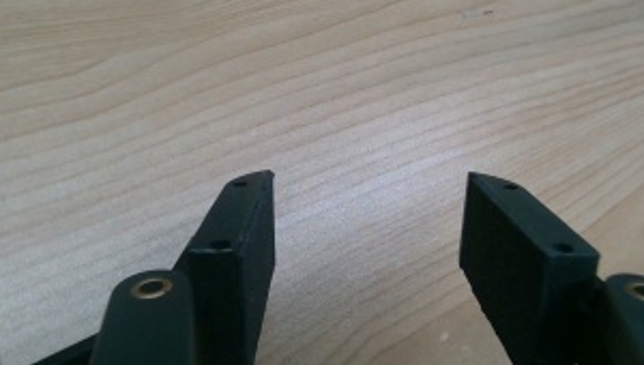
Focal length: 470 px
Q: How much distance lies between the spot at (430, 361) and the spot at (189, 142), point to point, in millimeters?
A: It's about 92 millimeters.
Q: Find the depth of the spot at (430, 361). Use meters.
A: About 0.119 meters from the camera.
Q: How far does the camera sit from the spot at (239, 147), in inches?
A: 5.7 inches or so.
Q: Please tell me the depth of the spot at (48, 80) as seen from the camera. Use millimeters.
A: Around 145 millimeters.
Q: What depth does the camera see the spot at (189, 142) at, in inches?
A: Somewhere near 5.6 inches.
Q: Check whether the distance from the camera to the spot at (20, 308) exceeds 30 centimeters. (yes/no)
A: No
